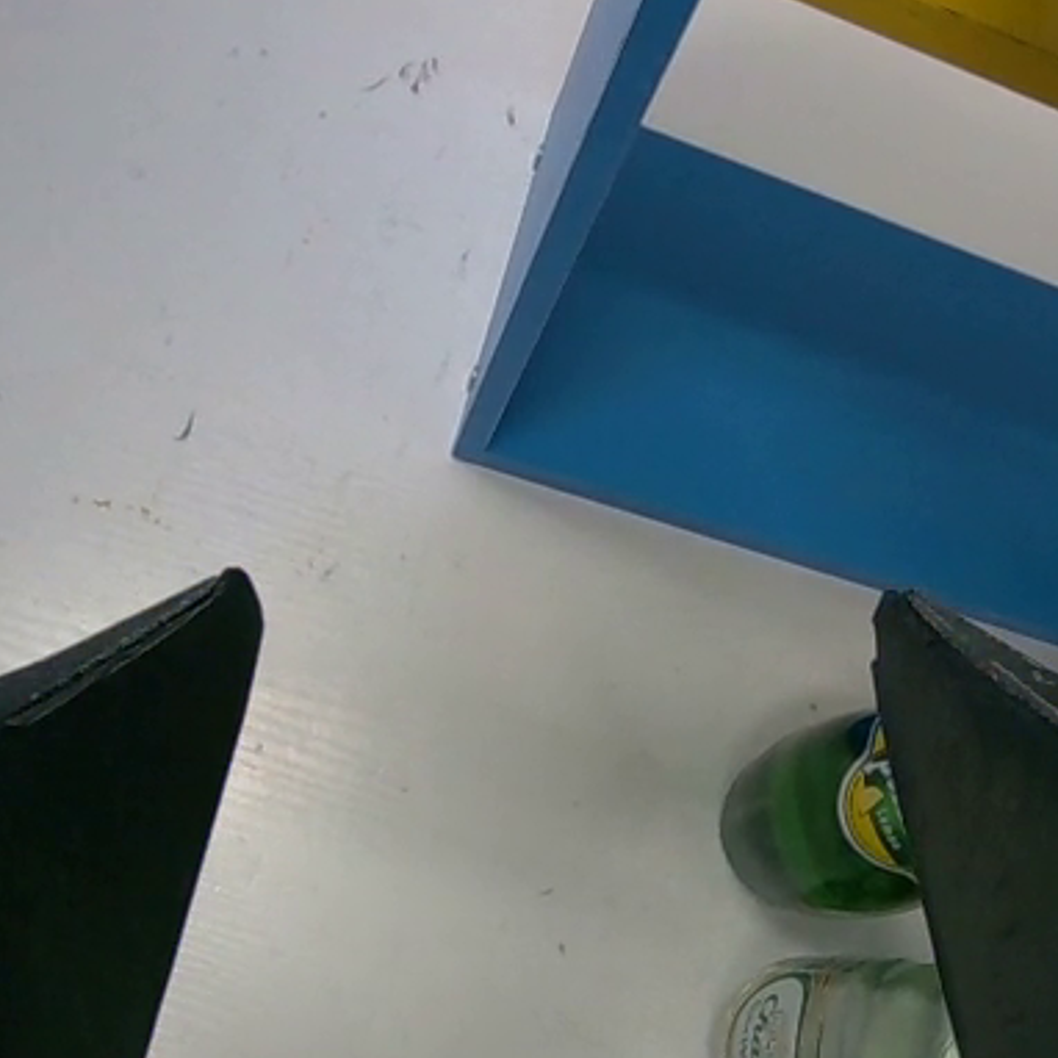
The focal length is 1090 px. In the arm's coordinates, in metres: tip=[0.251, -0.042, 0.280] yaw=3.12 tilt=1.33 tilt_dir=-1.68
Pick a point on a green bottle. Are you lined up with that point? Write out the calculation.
Green bottle: at (815, 840)
Spot straight below the gripper: (346, 837)
Offset right in the image ≈ 0.140 m
Offset up in the image ≈ -0.003 m
Image right, in the arm's axes = (cos(yaw), sin(yaw)) = (cos(3.12), sin(3.12)) = (-1.000, 0.022)
Image up, in the arm's axes = (-sin(yaw), cos(yaw)) = (-0.022, -1.000)
Move = offset right × image right + offset up × image up = 0.140 × (-1.000, 0.022) + (-0.003) × (-0.022, -1.000) = (-0.140, 0.006) m
New position = tip + move = (0.251, -0.042) + (-0.140, 0.006) = (0.111, -0.036) m
Length of the move = √((-0.140)² + 0.006²) = 0.140 m
Lined up (within 0.02 m)? 0.140 ≥ 0.02, so no
